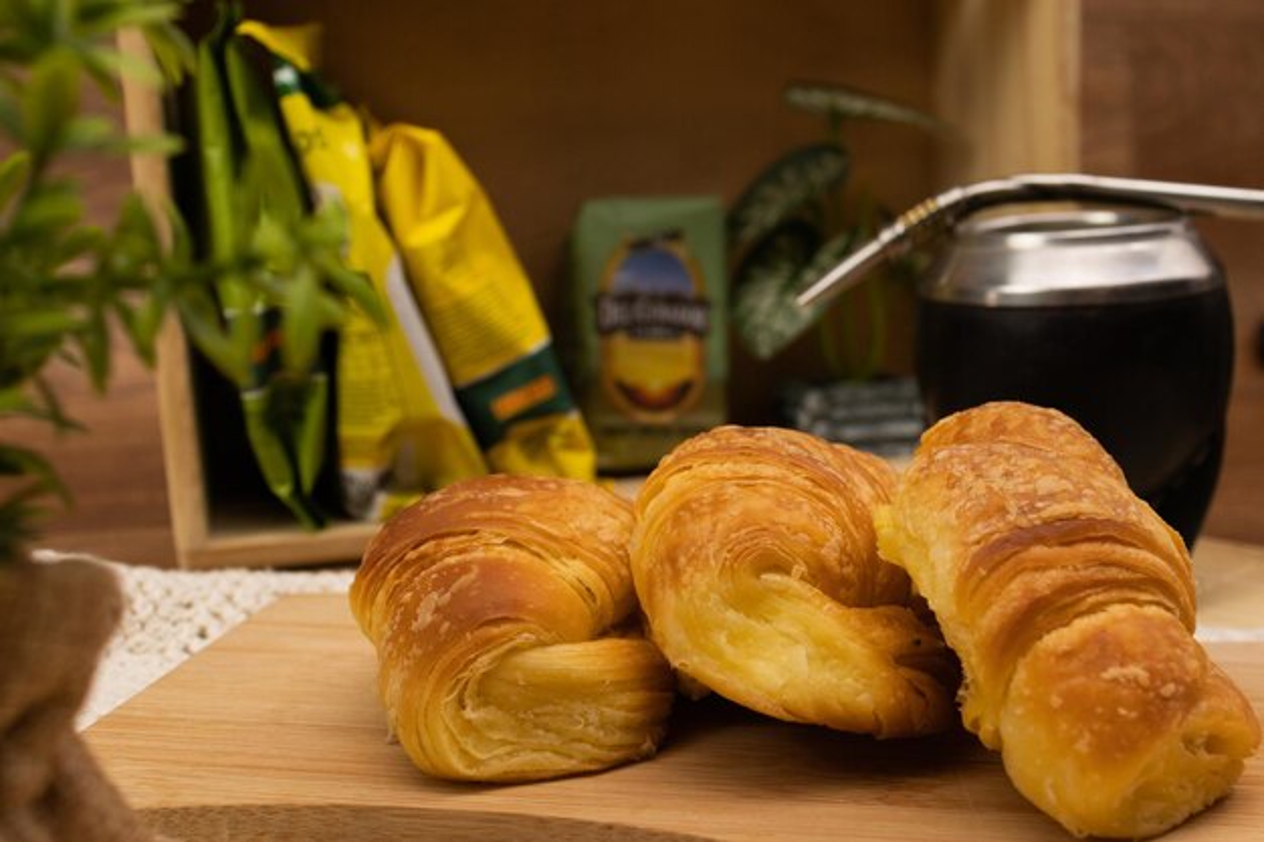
Question: Figure out the length of the yerba mate package at (649, 324). In inches, please.
Answer: about 4.6 inches

Question: The yerba mate container: how wide? In inches, please.
Answer: about 3.0 inches

Question: Is the breadth of the yerba mate package at (649, 324) smaller than 1 inch?
Answer: no

